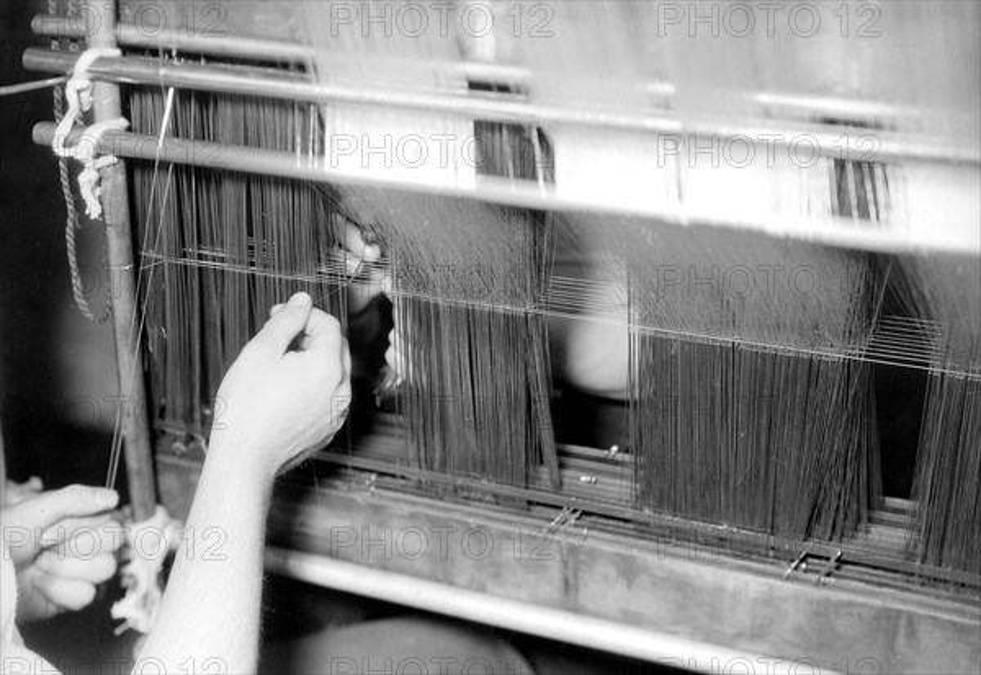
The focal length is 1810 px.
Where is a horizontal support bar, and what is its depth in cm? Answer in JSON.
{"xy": [450, 67], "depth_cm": 141.7}
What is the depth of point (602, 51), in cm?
138.8
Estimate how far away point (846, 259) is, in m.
1.397
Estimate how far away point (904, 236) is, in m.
1.317
